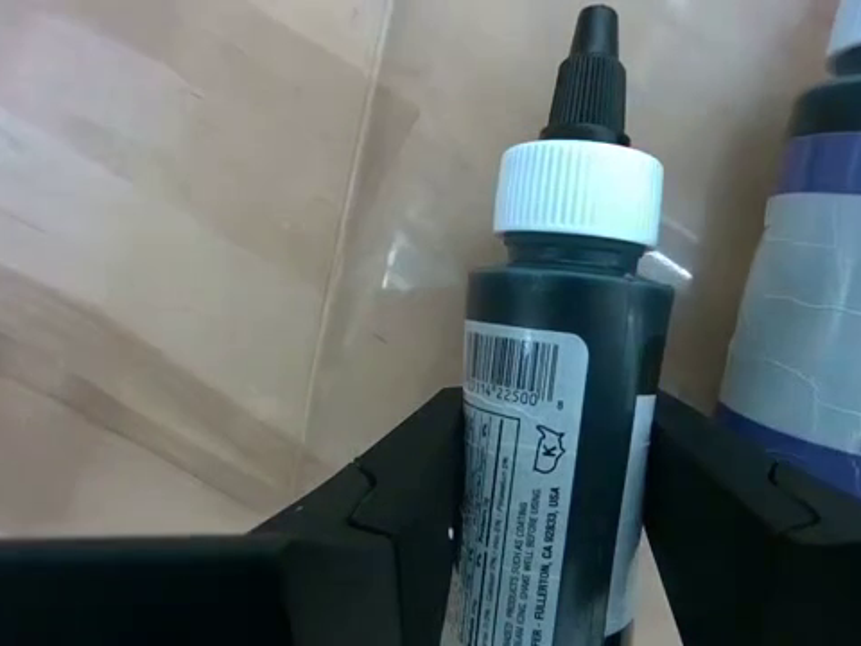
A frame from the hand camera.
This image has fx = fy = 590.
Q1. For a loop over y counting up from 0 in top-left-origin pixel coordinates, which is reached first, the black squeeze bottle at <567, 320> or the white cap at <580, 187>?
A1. The white cap

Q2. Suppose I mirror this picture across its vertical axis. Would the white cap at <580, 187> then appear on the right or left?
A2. Left

